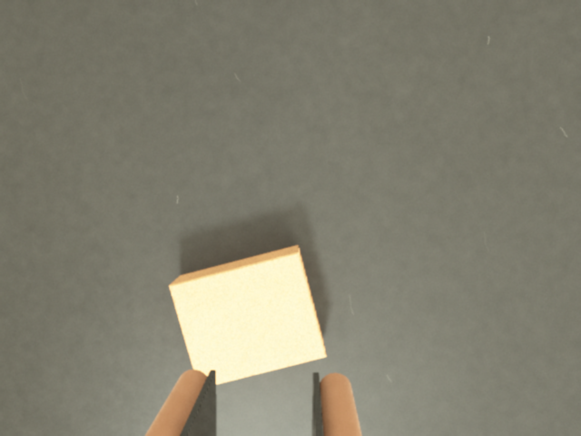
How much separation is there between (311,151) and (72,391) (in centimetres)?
21.3

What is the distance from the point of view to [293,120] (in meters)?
0.27

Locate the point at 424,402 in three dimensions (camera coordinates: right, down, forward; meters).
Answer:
(0.085, 0.117, 0.282)

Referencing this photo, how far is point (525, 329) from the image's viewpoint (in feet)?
0.91

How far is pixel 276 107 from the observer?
26.6cm

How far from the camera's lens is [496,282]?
27.5 cm

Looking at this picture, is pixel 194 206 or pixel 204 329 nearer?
pixel 204 329

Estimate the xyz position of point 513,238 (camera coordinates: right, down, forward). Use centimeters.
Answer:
(13.6, 1.2, 27.3)

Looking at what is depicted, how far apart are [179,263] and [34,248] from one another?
89mm

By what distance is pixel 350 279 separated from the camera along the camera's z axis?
27.5 cm

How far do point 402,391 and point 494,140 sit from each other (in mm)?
164

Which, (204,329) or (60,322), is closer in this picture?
(204,329)

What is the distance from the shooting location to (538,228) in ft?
0.89

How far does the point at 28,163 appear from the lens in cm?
26.9

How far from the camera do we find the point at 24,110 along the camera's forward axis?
26.6 cm
